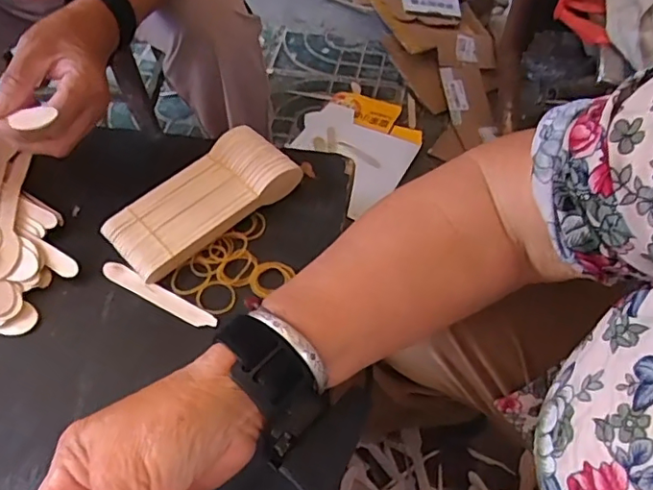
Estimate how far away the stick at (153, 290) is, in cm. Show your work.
Endpoints: (103, 265), (215, 327)
True size ~ 10.0 cm
Size in the image = sqrt((215 - 103)**2 + (327 - 265)**2) = 128 px
Focal length ~ 550 px
Depth = focal length * true size / size in the image = 550 * 10.0 / 128 = 43.0 cm
